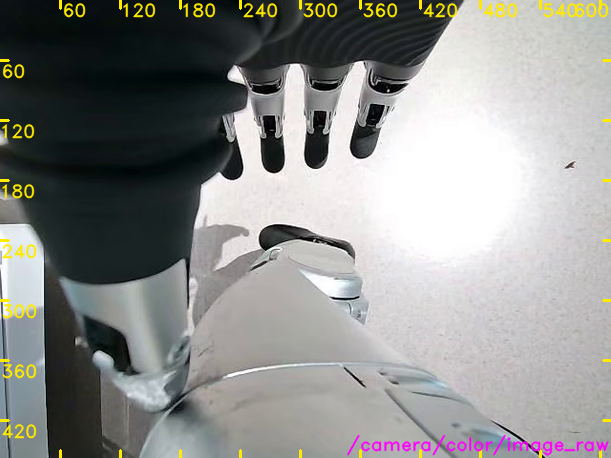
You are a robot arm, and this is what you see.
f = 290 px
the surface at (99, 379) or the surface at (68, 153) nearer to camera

The surface at (68, 153)

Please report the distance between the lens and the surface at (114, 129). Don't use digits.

Four centimetres

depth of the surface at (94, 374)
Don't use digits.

Sixty-eight centimetres

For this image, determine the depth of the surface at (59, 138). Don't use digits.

Four centimetres

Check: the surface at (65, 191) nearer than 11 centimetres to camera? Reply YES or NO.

YES

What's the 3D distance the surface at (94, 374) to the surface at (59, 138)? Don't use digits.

Eighty-five centimetres

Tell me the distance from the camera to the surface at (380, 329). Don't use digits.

Sixty-two centimetres

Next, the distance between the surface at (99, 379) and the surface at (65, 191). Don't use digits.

Eighty-seven centimetres

